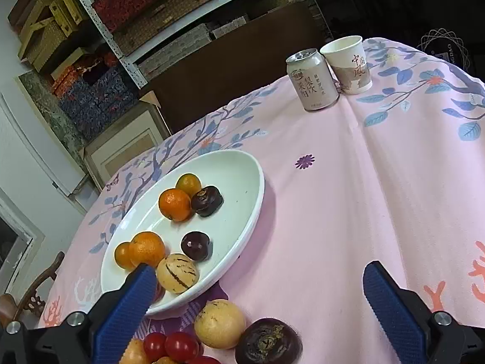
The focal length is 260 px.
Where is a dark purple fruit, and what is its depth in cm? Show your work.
Location: (206, 199)
Endpoints: (195, 212), (217, 189)
Size in the image = √((217 − 195)² + (212 − 189)²) = 32 px
Actual size ≈ 3.8 cm
Depth = focal length × actual size ÷ size in the image = 260 × 3.8 ÷ 32 = 30.9 cm
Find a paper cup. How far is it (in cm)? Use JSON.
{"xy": [343, 54], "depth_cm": 32.9}
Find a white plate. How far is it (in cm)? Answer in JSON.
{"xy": [234, 171], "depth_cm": 34.1}
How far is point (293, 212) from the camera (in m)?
0.263
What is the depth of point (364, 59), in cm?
34.2
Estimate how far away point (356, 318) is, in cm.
15.5
